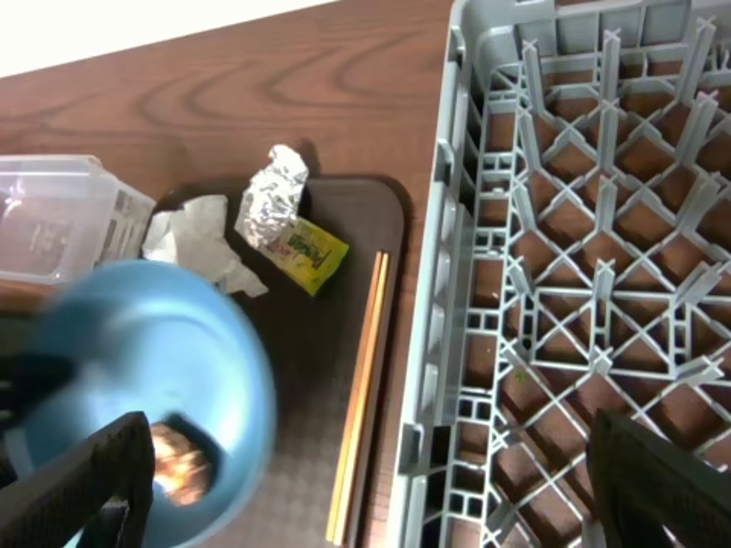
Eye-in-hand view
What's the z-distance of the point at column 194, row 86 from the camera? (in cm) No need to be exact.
I'd estimate 61 cm.
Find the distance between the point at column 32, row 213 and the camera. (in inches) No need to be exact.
Close to 26 in.
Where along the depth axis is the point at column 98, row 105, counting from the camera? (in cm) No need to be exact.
Maybe 68 cm.
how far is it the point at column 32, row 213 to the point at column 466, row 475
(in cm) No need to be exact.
Roughly 64 cm.
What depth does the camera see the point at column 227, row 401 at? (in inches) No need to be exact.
Roughly 15 in from the viewpoint.
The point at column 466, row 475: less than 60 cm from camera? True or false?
true
